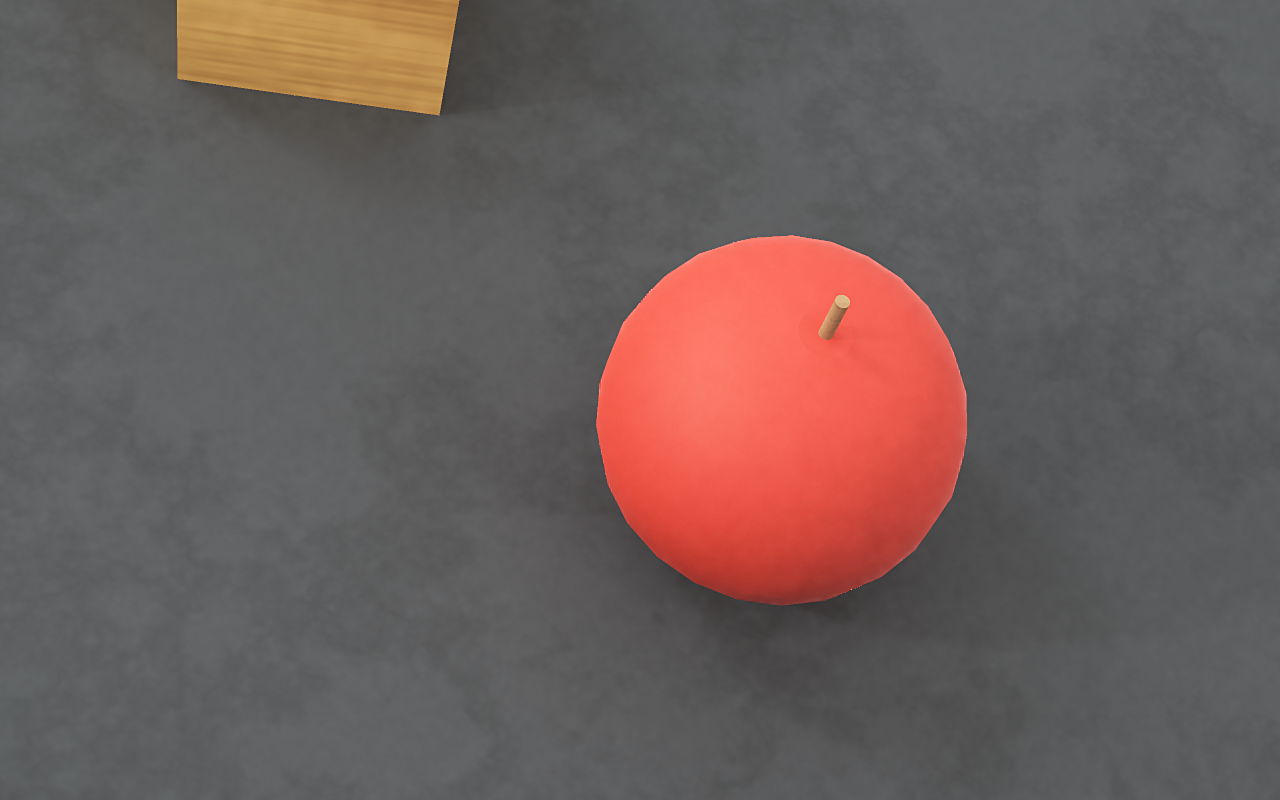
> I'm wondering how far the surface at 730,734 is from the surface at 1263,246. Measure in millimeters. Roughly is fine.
about 170 millimetres
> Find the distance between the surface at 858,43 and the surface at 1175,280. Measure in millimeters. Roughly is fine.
about 86 millimetres
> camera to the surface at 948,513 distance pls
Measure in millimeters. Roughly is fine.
about 397 millimetres
